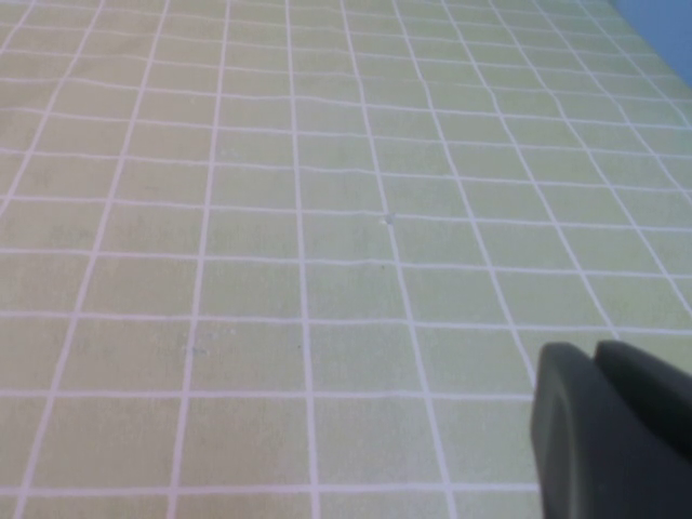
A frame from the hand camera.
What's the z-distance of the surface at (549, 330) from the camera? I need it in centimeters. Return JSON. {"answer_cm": 32.4}
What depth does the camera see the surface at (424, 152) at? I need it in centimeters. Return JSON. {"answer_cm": 42.3}
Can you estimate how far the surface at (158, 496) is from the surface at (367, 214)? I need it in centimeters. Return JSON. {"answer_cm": 19.4}
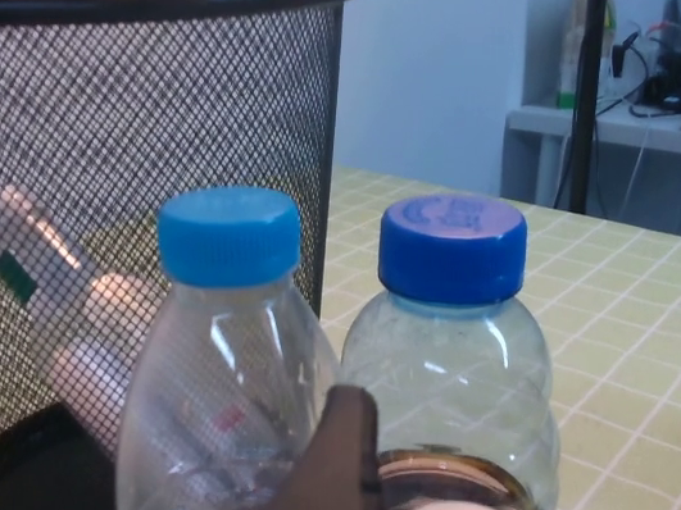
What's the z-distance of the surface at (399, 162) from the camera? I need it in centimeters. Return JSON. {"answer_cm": 102.4}
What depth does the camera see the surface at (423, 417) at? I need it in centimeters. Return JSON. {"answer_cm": 20.2}
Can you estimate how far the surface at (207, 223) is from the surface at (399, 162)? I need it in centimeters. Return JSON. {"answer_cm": 88.1}
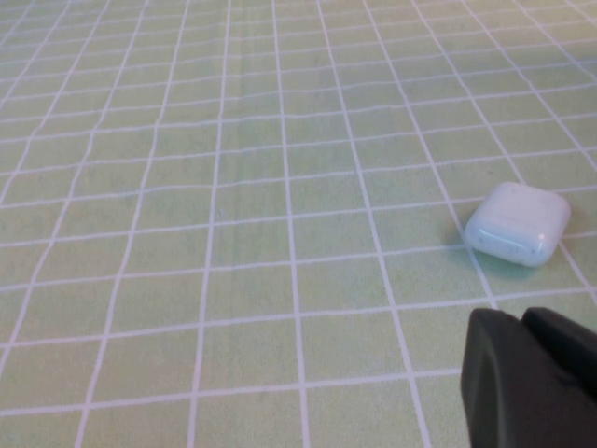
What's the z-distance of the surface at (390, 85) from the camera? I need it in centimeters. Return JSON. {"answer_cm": 45.1}
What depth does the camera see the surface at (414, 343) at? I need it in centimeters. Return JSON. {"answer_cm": 26.6}
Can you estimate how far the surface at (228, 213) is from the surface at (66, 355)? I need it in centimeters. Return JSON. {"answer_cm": 12.4}
